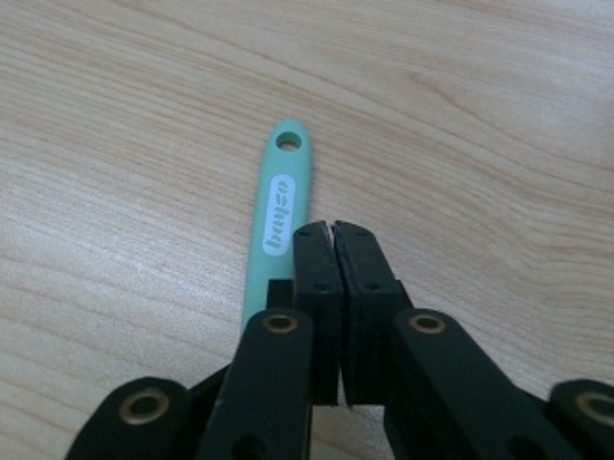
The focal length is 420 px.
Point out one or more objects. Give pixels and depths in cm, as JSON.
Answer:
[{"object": "mint-green handle", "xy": [277, 221], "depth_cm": 9.8}]

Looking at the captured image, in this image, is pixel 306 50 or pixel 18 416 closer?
pixel 18 416

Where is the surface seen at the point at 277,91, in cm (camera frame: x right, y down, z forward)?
(-1.0, -4.7, 13.9)

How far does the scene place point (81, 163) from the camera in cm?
12.6

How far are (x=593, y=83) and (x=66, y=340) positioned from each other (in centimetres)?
18.5

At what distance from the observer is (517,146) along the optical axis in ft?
0.443

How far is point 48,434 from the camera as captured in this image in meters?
0.099

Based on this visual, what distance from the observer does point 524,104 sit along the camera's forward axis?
0.464 ft

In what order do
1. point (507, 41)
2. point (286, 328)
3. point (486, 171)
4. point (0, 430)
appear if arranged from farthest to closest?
point (507, 41)
point (486, 171)
point (0, 430)
point (286, 328)

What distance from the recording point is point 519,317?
11.5cm

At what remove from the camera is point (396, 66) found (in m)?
0.145

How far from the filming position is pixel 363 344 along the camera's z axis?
0.075 metres

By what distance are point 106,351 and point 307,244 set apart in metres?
0.062

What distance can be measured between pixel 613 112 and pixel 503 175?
4.9 cm

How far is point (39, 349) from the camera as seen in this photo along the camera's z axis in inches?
4.17

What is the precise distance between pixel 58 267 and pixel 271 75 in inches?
3.53

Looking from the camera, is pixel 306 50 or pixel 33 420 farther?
pixel 306 50

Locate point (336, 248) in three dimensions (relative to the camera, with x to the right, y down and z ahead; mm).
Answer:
(6, 4, 92)
